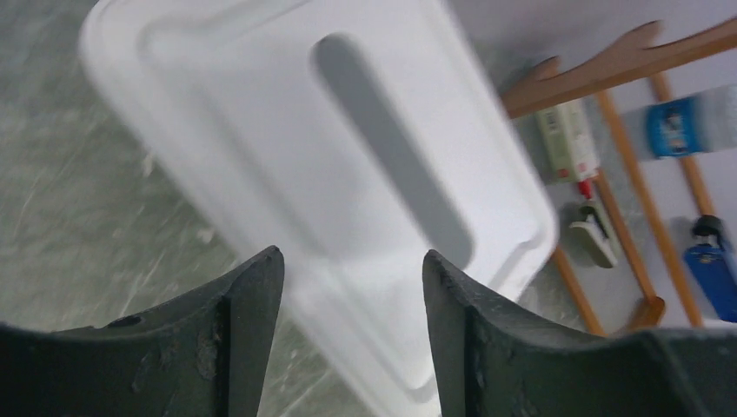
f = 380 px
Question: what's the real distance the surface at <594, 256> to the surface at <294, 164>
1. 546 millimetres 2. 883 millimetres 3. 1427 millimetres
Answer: 1.

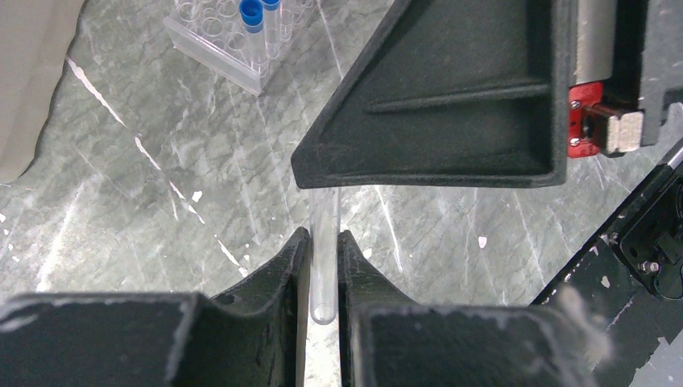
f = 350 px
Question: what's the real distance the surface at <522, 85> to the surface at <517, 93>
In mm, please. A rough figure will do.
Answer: 3 millimetres

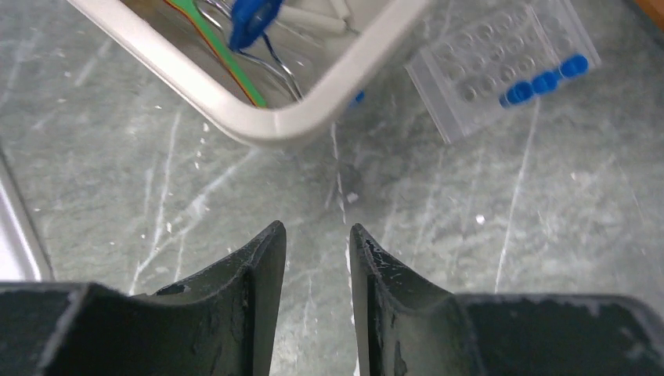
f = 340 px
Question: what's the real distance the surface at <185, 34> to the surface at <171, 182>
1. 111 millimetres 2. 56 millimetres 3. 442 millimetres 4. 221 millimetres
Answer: 1.

